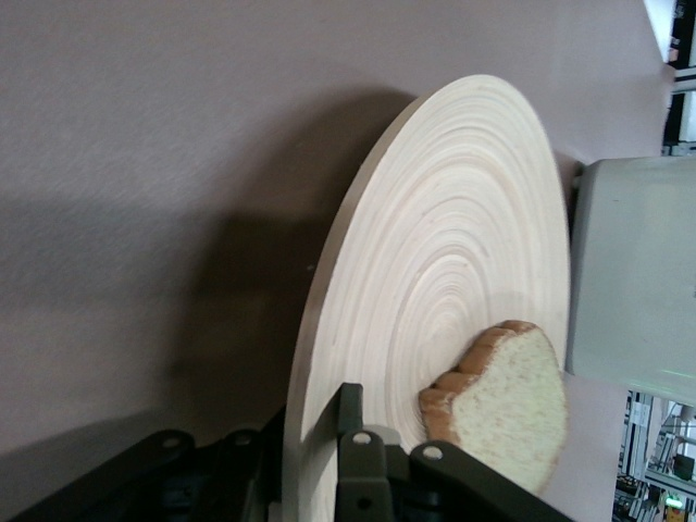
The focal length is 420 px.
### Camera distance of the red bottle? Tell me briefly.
The camera can't see the red bottle from here.

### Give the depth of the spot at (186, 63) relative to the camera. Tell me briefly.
The distance from the camera to the spot at (186, 63) is 5.2in.

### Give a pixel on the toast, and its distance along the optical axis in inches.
(506, 402), 10.0in

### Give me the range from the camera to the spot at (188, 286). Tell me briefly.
The distance between the lens and the spot at (188, 286) is 5.5in.

